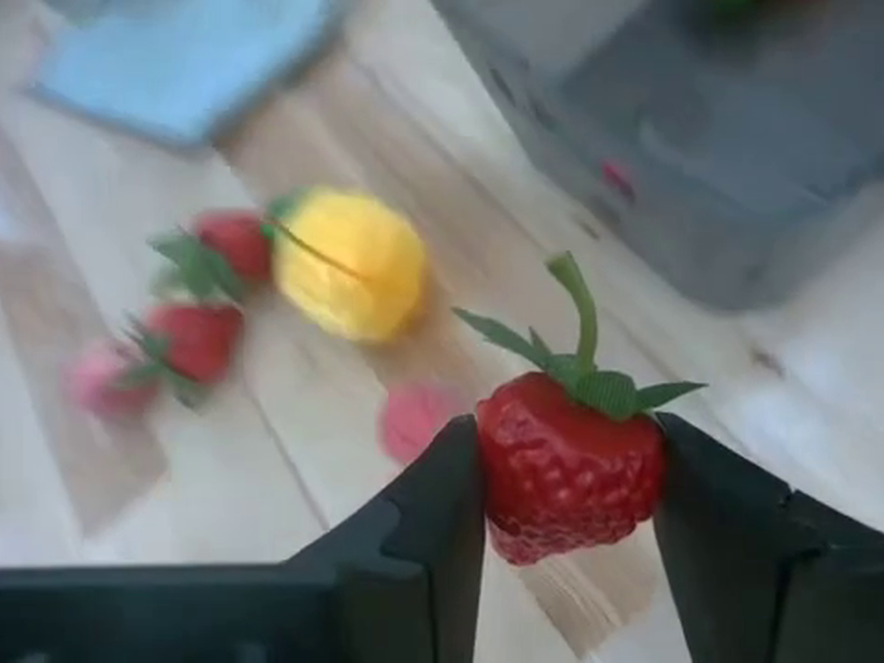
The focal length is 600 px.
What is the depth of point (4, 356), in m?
0.282
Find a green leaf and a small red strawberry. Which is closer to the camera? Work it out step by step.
Green leaf: at (606, 389), depth ≈ 9.7 cm
Small red strawberry: at (218, 255), depth ≈ 22.7 cm
Comparison: 9.7 < 22.7
Answer: green leaf
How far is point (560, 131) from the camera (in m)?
0.173
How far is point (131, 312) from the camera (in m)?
0.268
